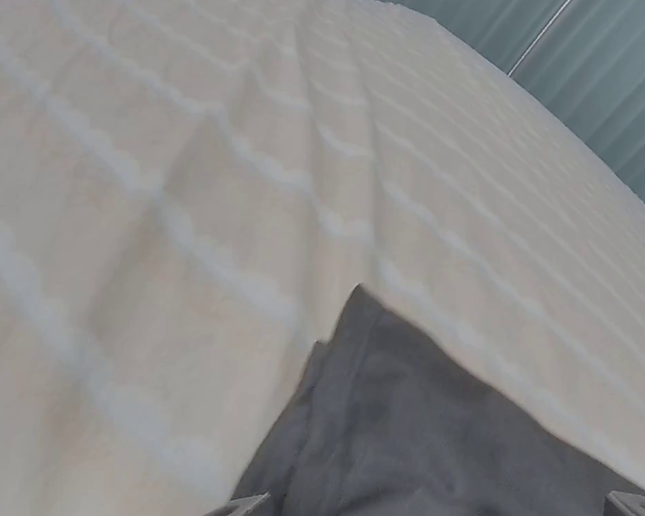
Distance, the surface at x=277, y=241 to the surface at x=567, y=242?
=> 33.9 centimetres.
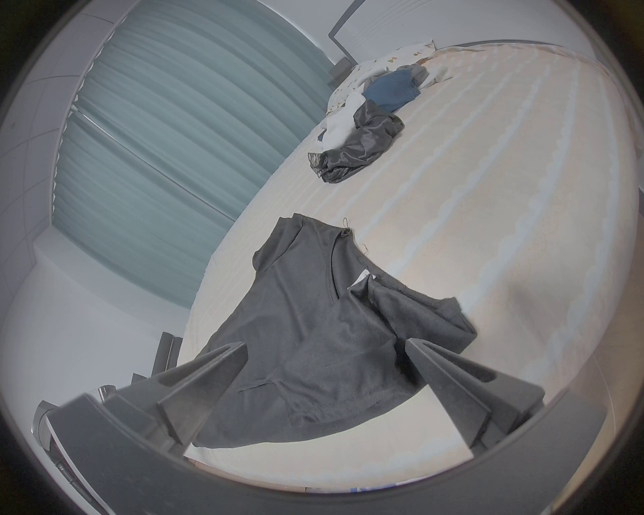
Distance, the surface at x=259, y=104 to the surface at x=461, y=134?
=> 156.0 centimetres.
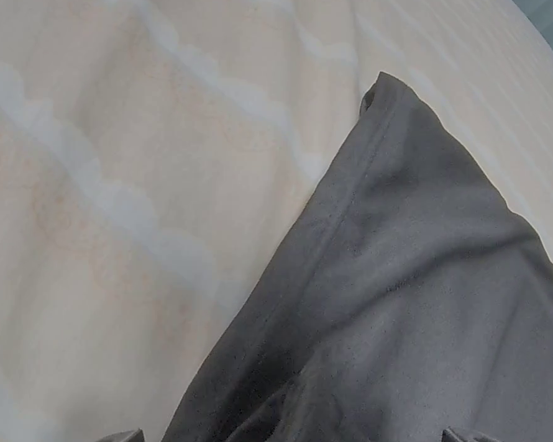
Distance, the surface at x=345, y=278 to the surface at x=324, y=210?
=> 2.9 centimetres.
